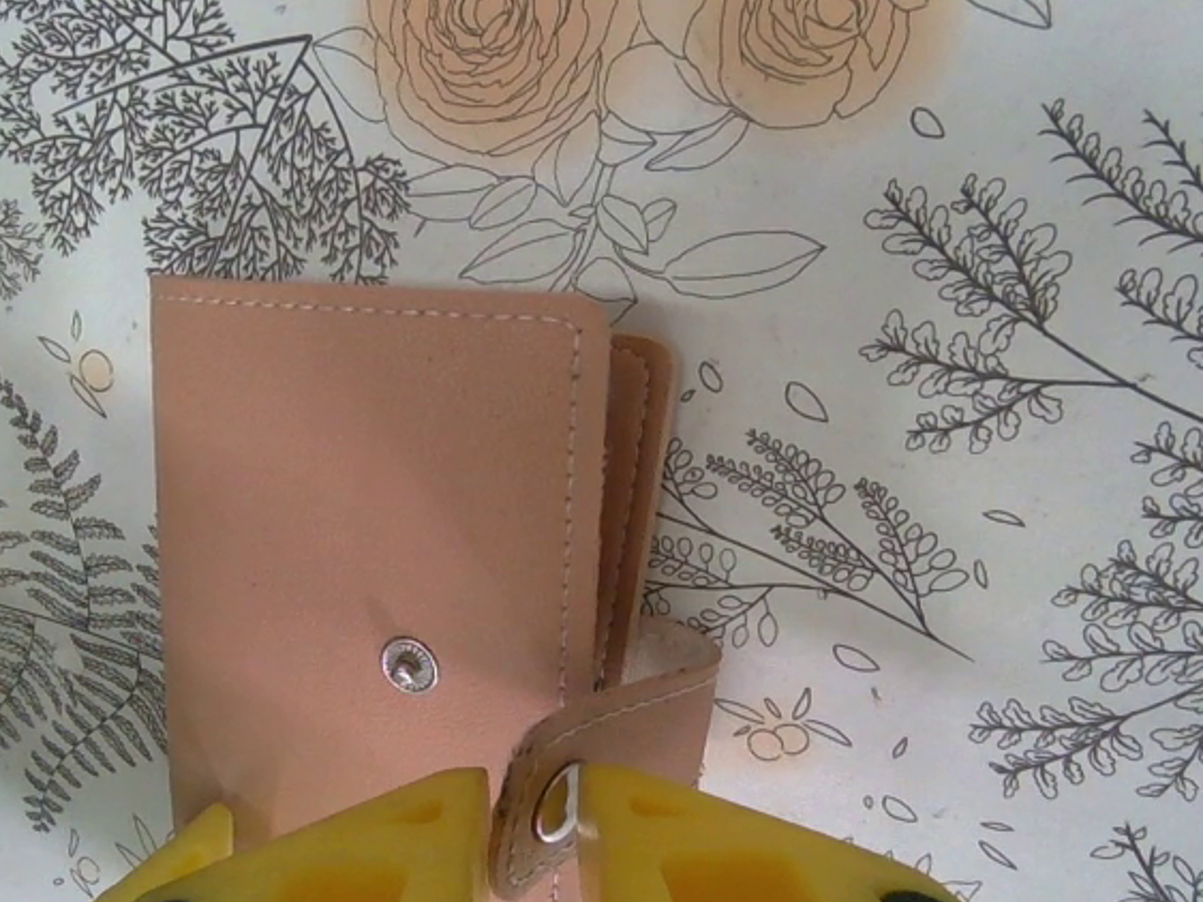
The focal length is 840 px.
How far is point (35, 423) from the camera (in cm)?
15.4
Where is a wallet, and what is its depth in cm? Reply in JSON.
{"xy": [412, 476], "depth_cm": 11.3}
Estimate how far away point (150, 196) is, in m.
0.137
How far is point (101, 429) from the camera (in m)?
0.150
